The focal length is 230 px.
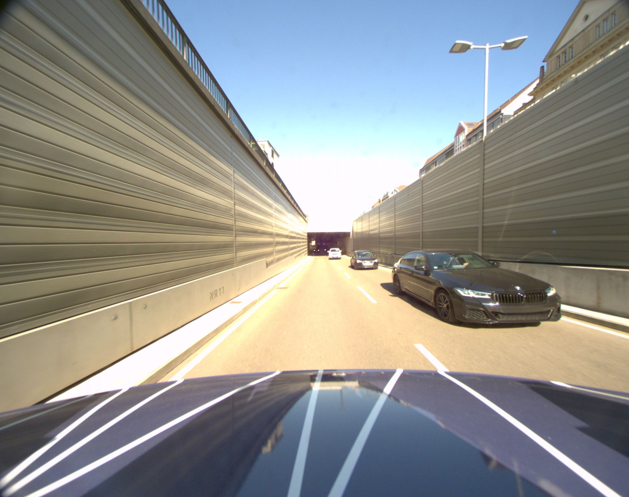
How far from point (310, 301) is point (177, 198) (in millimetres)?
4829

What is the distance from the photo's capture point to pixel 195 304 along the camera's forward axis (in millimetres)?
4934

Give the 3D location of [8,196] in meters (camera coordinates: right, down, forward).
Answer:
(-2.70, -0.46, 2.15)

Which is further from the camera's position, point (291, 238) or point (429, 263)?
point (291, 238)

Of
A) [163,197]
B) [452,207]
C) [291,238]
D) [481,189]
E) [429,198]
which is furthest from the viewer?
[291,238]

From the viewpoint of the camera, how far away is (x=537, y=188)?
586 cm

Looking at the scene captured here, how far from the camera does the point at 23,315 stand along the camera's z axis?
2.21 metres

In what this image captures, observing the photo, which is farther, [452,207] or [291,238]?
[291,238]

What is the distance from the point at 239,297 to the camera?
7.62 meters

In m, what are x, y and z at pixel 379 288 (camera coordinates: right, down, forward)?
(2.76, 1.68, 9.74)

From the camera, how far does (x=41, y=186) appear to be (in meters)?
2.39

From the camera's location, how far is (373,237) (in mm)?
25713

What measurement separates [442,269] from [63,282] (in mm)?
7921

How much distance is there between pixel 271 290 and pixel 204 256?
4.37 m

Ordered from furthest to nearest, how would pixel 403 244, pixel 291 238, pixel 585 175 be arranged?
1. pixel 291 238
2. pixel 403 244
3. pixel 585 175

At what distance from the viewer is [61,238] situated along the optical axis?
8.39 feet

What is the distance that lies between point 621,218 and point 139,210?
840 cm

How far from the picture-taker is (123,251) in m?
3.32

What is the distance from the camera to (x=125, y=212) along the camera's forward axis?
3.37 meters

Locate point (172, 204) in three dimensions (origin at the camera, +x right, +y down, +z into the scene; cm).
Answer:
(-263, -81, 443)

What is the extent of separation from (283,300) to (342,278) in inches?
238

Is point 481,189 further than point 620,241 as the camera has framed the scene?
Yes

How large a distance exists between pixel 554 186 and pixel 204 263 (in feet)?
28.1
